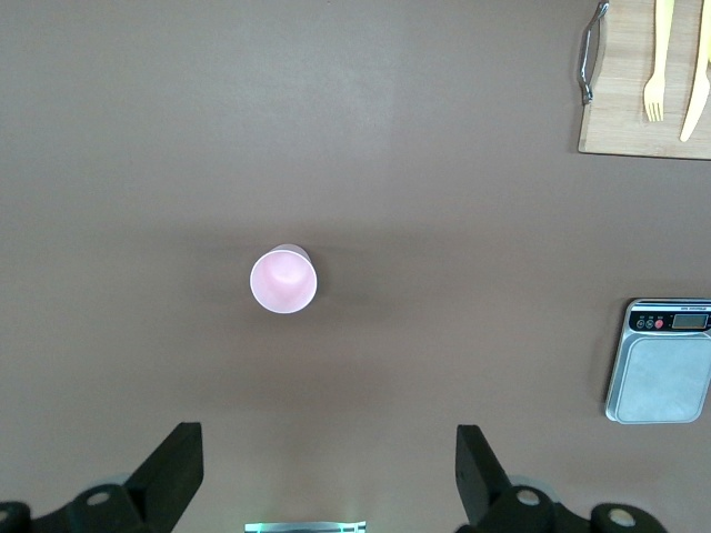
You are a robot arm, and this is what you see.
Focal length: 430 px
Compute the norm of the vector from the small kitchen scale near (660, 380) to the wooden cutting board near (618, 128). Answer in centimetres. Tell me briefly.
I get 37.7 cm.

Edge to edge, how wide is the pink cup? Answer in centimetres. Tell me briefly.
Best guess: 7.7 cm.

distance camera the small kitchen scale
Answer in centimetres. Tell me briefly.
I'd estimate 63.9 cm.

